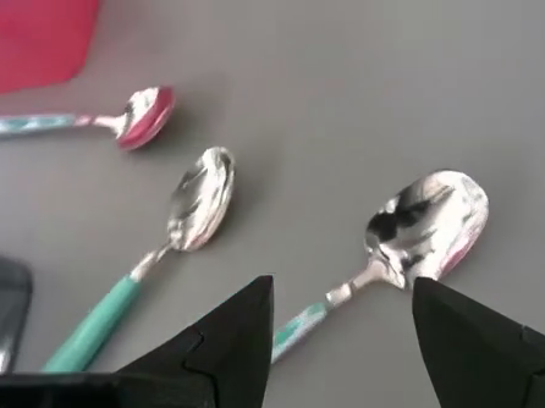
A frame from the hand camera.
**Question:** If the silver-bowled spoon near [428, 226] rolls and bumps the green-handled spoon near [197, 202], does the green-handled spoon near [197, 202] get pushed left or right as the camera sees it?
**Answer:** left

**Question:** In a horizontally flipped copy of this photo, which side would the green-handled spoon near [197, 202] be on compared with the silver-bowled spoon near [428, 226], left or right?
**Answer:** right

